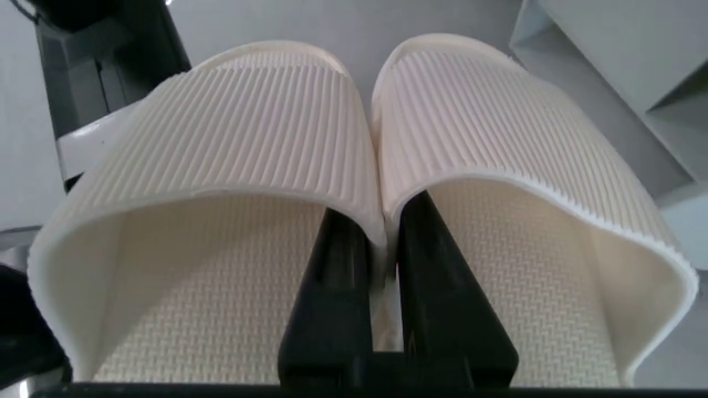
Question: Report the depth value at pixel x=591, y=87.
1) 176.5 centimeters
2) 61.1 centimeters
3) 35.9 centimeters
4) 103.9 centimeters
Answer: 2

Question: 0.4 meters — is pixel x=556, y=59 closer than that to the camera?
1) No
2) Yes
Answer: 1

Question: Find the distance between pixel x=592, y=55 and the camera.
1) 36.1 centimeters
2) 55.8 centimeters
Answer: 2

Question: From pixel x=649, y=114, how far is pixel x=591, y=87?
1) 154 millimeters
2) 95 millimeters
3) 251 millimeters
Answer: 2

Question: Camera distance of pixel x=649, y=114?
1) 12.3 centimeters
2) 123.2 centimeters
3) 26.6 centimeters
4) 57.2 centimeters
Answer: 4

